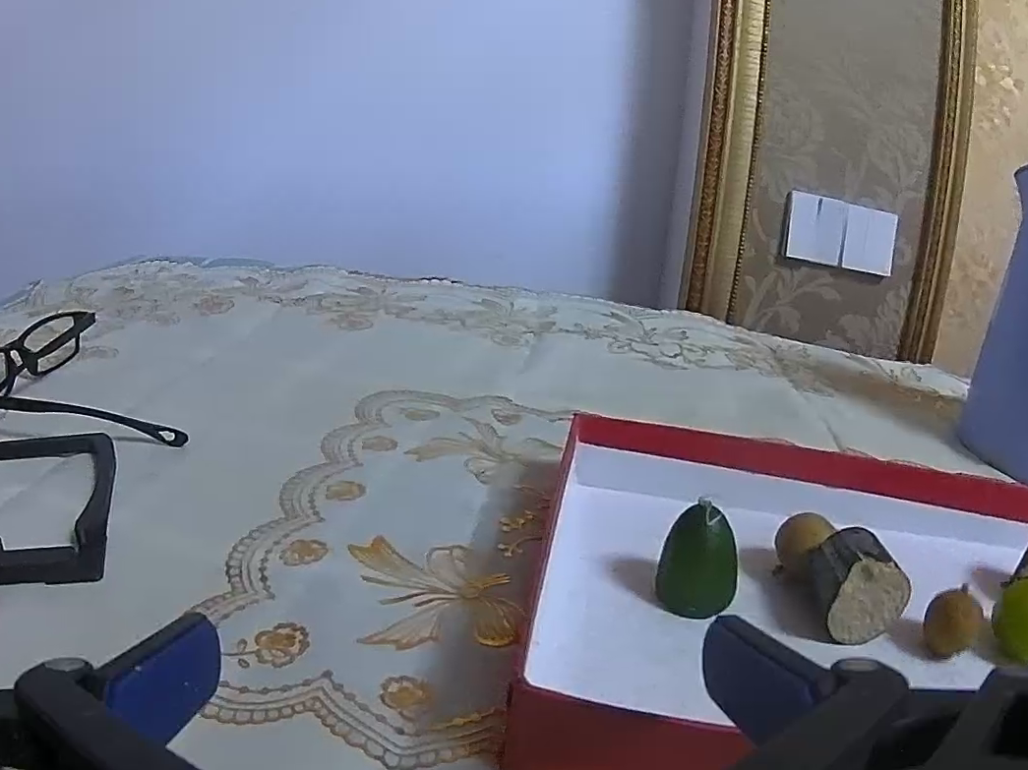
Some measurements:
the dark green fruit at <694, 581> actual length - 41 millimeters
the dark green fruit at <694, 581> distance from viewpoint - 246 millimeters
